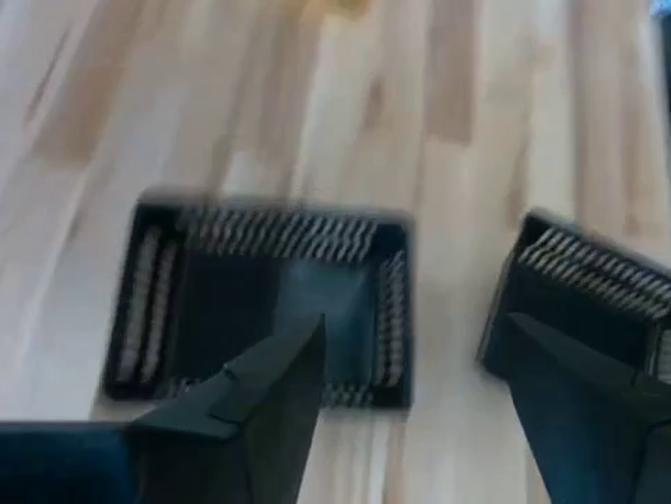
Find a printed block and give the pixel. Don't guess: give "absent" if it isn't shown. absent
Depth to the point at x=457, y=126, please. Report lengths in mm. 353 mm.
